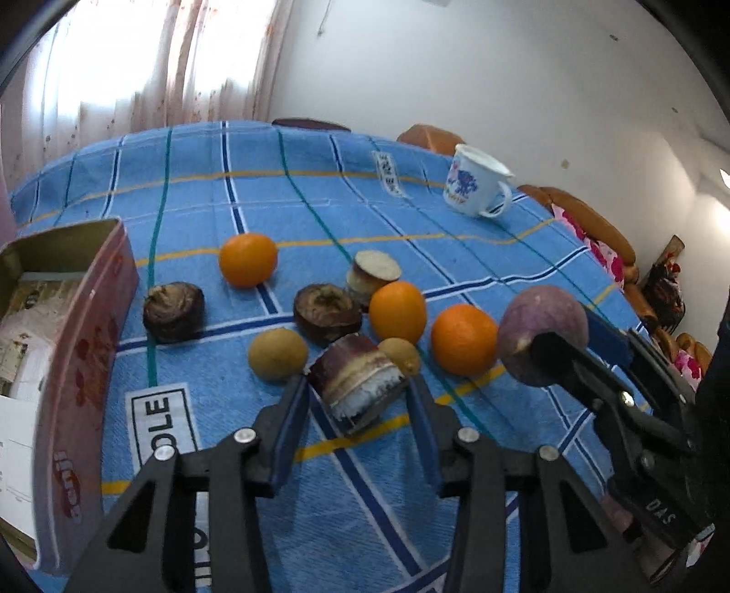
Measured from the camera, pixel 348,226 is 0.262 m away.
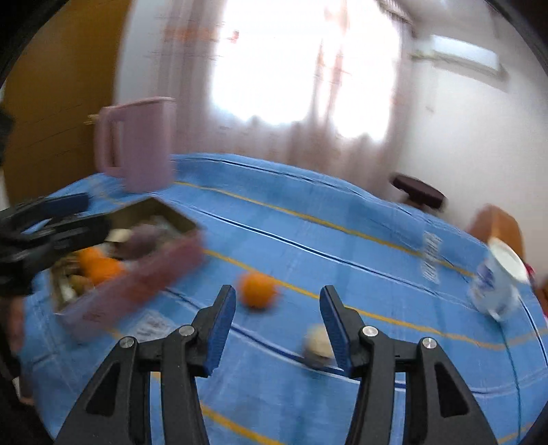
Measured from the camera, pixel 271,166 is 0.426 m away.
